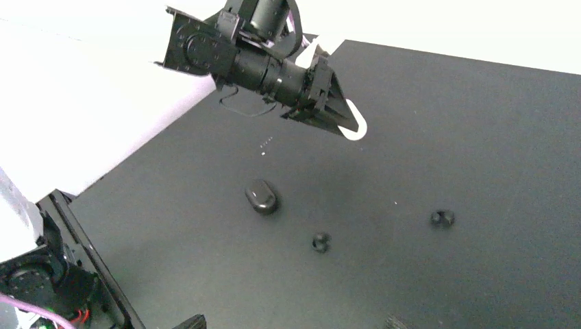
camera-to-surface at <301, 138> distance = 22 inches.
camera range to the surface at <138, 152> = 26 inches.
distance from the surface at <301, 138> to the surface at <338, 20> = 16 inches.
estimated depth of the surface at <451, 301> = 13 inches.
